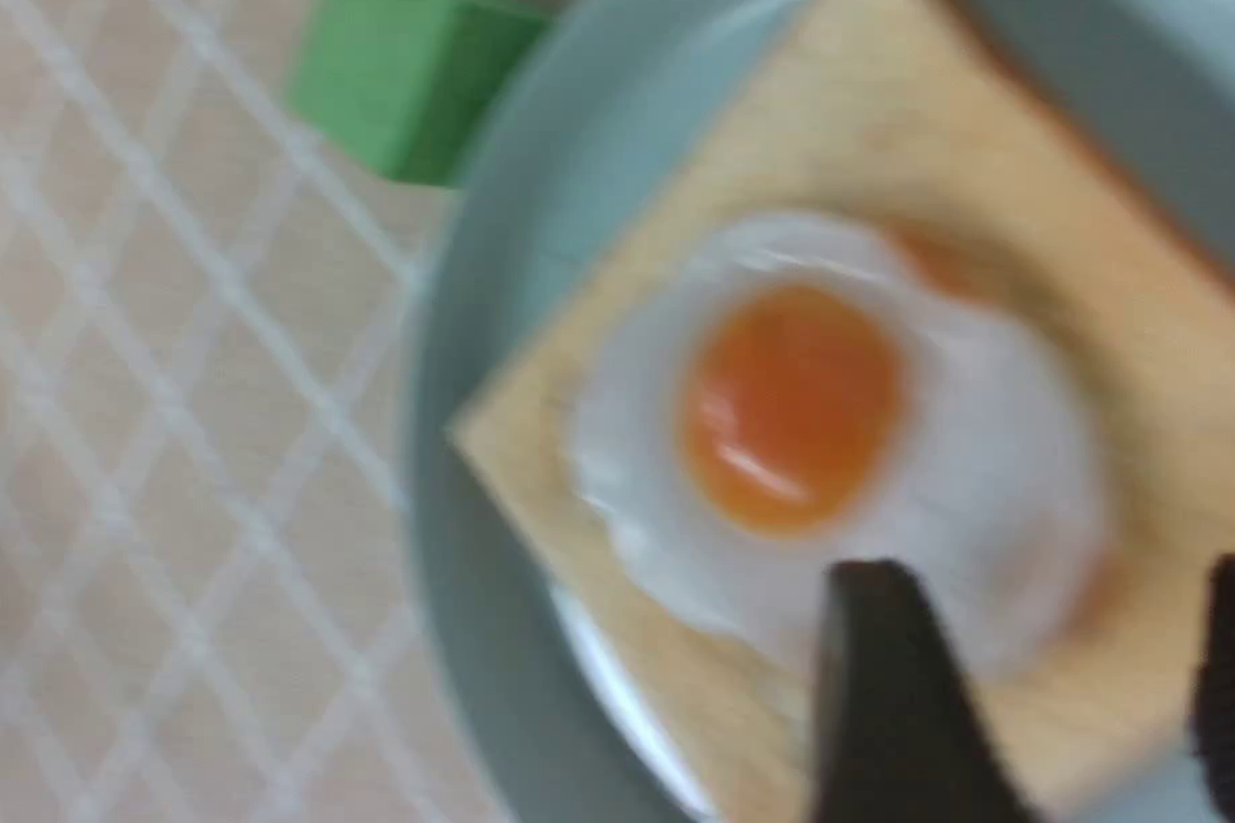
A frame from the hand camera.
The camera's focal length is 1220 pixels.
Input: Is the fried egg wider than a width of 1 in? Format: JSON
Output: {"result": true}
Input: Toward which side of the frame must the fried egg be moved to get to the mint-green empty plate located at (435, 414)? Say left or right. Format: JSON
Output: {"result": "left"}
